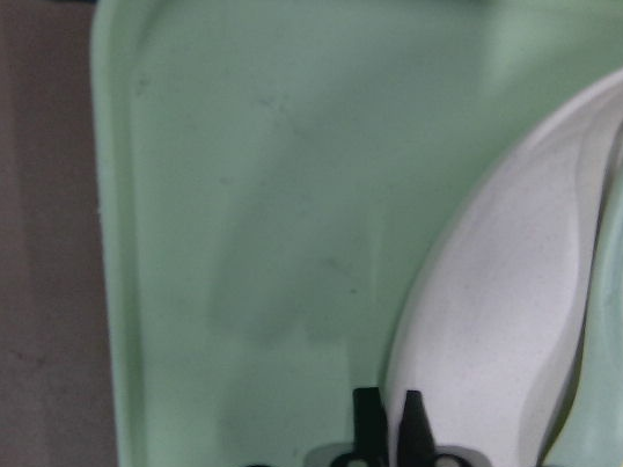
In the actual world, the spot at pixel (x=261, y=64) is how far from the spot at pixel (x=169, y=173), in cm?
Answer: 4.0 centimeters.
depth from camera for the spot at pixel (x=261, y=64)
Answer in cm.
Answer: 15.5 centimeters.
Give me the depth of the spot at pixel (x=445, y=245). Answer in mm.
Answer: 172 millimeters.
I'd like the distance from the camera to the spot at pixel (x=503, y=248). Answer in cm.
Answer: 17.5 centimeters.
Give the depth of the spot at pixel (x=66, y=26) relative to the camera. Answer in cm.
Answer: 13.8 centimeters.
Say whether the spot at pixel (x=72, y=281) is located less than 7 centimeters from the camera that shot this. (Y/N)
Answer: N.
